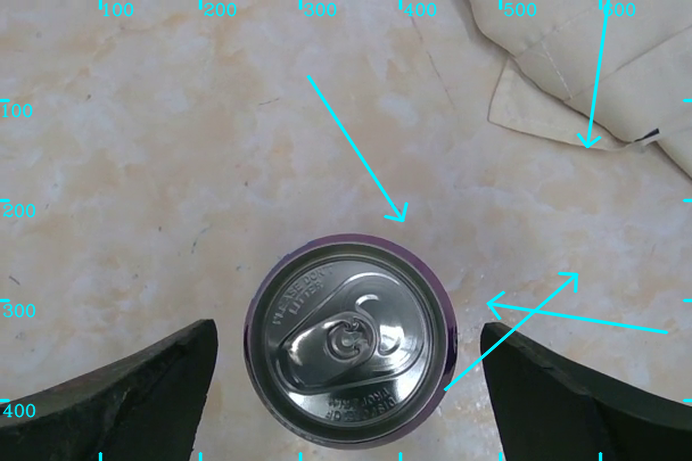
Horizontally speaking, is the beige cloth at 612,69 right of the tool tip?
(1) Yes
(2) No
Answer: (1) Yes
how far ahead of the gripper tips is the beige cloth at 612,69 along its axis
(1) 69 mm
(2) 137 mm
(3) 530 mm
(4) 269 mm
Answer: (2) 137 mm
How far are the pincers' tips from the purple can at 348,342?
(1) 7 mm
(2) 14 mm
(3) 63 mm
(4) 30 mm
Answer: (4) 30 mm
